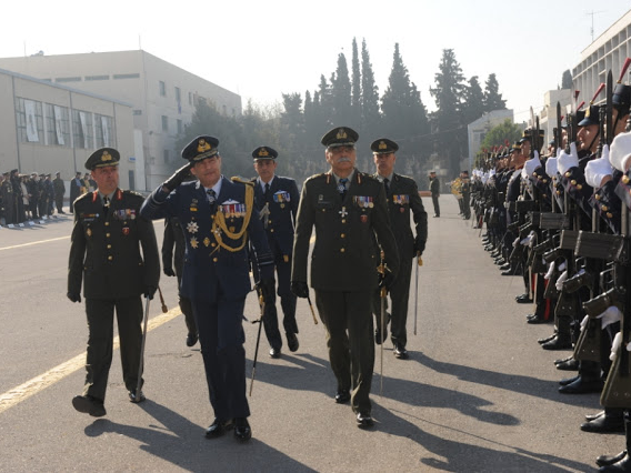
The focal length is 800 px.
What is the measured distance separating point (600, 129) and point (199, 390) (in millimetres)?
3710

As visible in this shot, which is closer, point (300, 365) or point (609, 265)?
point (609, 265)

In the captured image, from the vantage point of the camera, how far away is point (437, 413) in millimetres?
5924

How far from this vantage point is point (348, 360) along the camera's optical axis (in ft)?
20.4

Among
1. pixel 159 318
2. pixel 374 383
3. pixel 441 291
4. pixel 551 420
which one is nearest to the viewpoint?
pixel 551 420

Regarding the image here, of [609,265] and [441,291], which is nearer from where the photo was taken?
[609,265]

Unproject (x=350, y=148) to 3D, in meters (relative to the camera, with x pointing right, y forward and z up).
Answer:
(0.26, 6.01, 0.66)

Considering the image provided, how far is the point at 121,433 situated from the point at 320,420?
4.60 ft

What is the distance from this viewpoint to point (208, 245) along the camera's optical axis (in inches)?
222

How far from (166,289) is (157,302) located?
1344 mm

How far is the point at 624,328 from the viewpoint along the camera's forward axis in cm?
448

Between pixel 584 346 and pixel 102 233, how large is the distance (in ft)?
12.1

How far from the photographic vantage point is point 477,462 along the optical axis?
4.86 meters

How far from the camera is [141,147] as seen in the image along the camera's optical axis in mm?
73204

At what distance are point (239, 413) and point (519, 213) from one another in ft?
19.5

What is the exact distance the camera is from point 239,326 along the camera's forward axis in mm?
5588

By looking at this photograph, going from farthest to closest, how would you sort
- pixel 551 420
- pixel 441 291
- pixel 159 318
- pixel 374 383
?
pixel 441 291 > pixel 159 318 > pixel 374 383 > pixel 551 420

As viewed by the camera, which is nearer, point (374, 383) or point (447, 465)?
point (447, 465)

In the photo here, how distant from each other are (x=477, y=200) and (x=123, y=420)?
19.6 m

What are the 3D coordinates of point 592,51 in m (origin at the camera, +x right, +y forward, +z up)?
(23.87, 69.52, 15.93)

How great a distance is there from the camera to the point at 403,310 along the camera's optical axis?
7.81 m

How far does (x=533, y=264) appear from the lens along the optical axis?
820 centimetres

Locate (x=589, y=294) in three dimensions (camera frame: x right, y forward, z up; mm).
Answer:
(2169, 6396, -462)
